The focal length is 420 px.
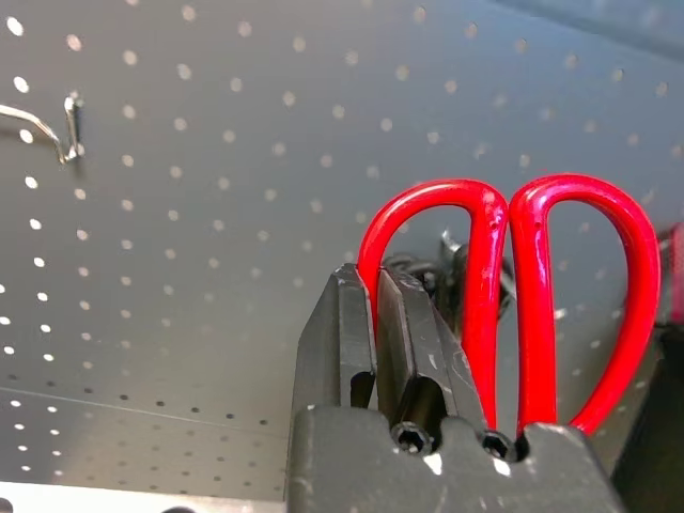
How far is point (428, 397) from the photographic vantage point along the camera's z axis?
0.076 m

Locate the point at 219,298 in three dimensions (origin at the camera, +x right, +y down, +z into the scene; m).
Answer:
(-0.069, 0.022, 0.242)

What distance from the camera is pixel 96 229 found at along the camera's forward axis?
8.79 inches

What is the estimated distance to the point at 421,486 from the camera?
2.12 inches

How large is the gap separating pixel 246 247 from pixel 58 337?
137 millimetres

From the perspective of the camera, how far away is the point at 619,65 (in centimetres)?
18.2

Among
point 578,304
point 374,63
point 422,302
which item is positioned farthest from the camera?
point 578,304

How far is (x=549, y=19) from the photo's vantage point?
0.173 metres

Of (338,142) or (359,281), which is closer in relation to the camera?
(359,281)

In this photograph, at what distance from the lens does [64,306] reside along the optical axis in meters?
0.247

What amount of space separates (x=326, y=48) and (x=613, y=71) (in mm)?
126

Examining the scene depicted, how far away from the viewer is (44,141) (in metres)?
0.201

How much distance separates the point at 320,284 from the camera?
236mm

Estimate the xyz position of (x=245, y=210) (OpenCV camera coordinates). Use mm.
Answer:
(-49, -25, 216)

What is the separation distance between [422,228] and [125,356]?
0.198 meters

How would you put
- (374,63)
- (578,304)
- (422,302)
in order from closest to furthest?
(422,302), (374,63), (578,304)

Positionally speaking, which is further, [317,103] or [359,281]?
[317,103]

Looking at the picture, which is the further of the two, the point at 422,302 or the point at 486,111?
the point at 486,111

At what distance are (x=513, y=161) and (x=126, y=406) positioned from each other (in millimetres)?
281

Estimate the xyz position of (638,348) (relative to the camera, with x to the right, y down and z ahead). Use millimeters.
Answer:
(81, 24, 114)

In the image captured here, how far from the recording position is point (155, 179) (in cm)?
21.0

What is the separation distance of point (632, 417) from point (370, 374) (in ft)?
0.975

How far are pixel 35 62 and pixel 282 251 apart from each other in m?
0.138
